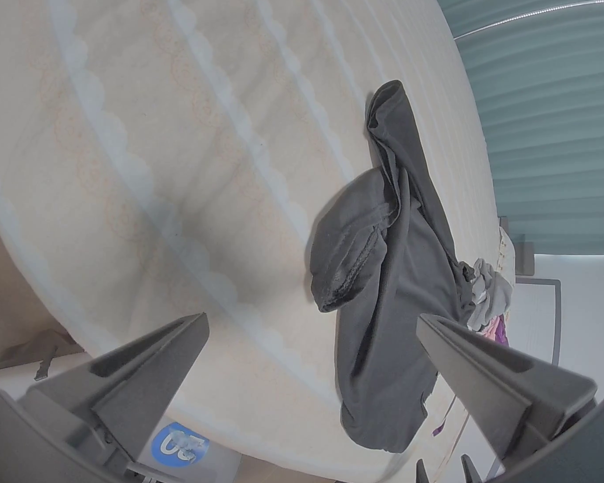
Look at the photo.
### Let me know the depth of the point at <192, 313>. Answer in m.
0.13

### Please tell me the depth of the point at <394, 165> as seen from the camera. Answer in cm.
22

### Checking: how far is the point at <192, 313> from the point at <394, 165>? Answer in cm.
23

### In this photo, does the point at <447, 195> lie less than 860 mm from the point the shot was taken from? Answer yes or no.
yes

